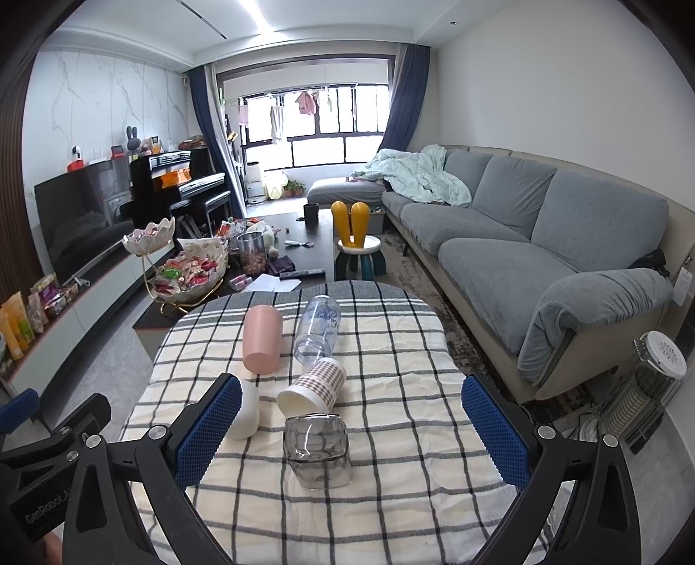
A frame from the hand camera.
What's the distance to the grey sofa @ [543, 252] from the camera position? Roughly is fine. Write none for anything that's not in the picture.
Approx. 106 centimeters.
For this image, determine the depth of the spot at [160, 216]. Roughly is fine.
Approx. 196 centimeters.
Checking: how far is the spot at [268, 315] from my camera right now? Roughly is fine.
Approx. 45 centimeters.
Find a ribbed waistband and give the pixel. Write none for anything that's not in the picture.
none
